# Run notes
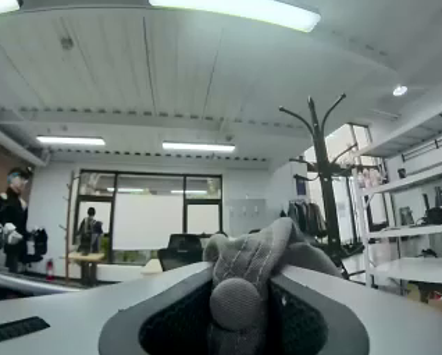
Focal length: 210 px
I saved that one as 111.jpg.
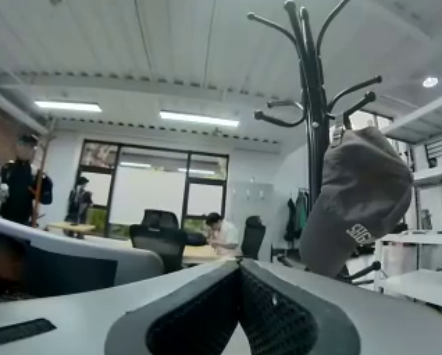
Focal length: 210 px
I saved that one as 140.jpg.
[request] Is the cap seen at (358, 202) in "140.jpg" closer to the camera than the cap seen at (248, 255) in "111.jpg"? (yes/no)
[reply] No.
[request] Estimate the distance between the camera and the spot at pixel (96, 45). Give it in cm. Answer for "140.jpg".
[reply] 194cm.
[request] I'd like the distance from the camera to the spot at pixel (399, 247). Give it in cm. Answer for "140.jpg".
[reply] 331cm.
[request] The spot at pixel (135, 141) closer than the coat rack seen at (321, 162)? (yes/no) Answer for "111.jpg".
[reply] No.
